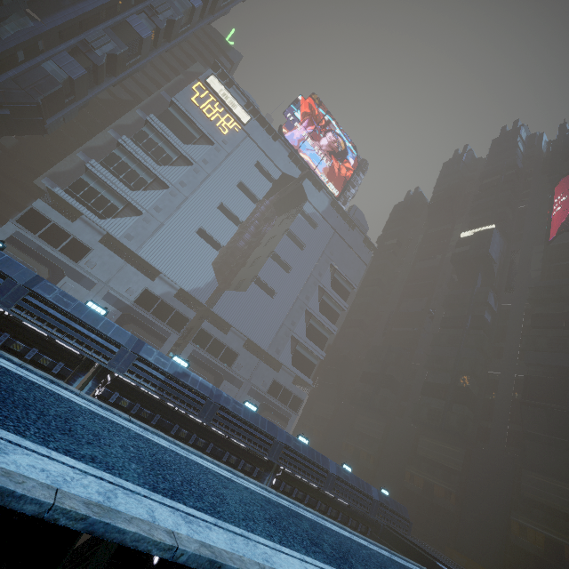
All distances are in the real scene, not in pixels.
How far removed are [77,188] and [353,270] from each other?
5118cm

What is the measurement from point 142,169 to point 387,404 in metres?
52.5

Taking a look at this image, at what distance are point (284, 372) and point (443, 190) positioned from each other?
62.0 m

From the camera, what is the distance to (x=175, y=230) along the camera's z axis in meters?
43.5

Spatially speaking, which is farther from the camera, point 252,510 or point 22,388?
point 252,510

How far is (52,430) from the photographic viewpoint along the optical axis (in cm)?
371

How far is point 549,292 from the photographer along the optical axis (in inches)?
1507

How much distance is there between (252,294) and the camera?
49.3 meters

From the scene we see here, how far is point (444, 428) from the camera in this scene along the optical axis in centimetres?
3688

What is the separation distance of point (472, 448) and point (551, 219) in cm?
3959

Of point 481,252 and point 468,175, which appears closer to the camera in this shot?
point 481,252

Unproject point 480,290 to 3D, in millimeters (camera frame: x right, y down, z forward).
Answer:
(31934, 941, 46344)

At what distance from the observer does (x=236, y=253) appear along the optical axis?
79.3 m

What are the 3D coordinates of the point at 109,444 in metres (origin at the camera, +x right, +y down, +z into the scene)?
(-2.72, 2.50, 4.43)

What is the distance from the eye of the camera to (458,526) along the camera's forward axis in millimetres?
32312

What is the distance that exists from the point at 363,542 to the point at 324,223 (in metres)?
56.1

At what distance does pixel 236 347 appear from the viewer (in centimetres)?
4662

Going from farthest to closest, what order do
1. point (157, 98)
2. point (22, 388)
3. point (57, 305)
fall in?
point (157, 98) > point (57, 305) > point (22, 388)

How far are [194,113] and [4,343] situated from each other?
46347mm

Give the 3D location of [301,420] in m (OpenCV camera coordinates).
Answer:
(3.58, 28.21, 58.81)

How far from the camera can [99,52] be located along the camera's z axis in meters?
36.0

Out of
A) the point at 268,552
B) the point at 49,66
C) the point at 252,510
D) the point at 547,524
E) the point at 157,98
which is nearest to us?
the point at 268,552

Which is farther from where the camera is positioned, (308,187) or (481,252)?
(308,187)
